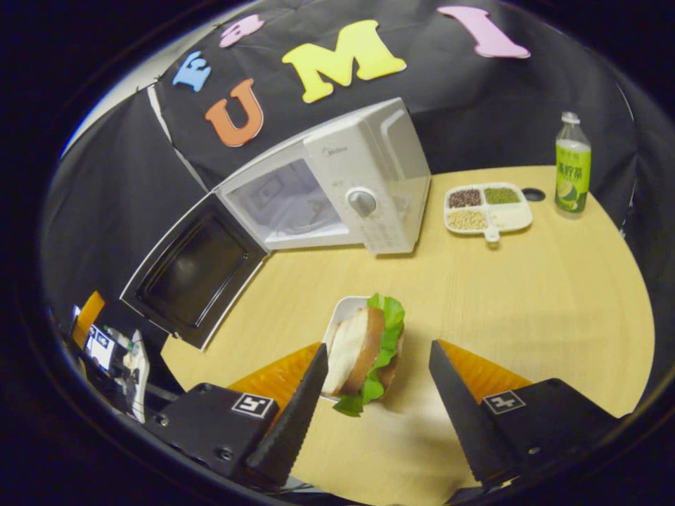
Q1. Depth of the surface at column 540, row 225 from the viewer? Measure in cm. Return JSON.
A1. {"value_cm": 25.7}

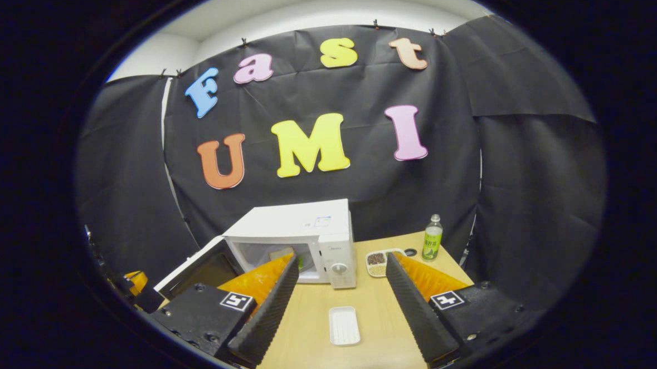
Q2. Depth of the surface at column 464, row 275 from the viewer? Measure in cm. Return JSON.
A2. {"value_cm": 39.3}

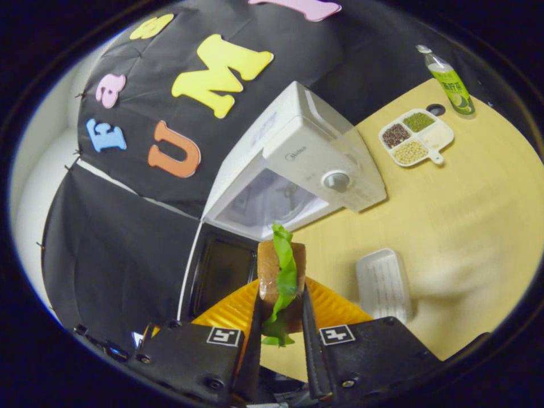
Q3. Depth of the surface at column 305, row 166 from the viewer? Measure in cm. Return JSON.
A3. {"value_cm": 25.8}

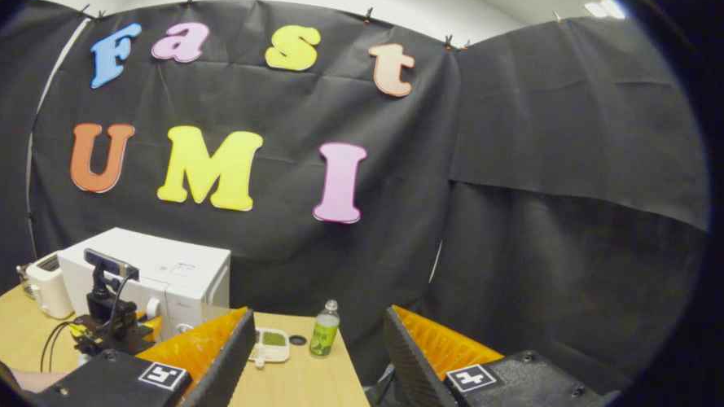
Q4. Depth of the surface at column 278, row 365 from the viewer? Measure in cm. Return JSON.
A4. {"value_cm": 52.1}

